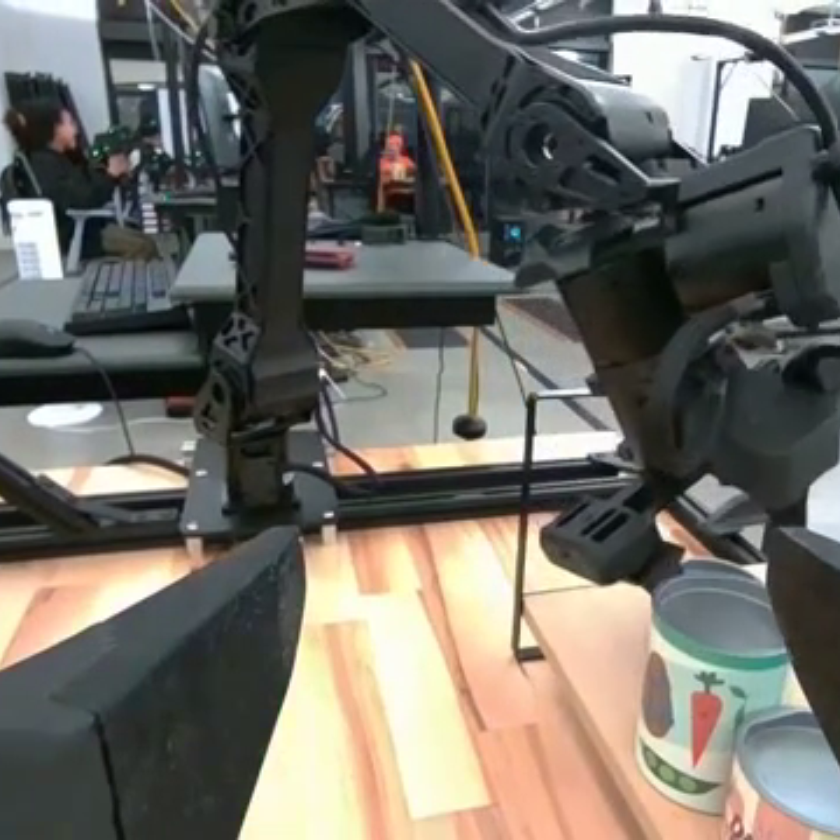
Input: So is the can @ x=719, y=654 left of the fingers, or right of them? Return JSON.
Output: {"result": "right"}
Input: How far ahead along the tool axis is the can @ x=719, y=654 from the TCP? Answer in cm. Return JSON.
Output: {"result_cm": 15.8}
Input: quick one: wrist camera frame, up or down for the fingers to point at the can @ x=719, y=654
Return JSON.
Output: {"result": "down"}
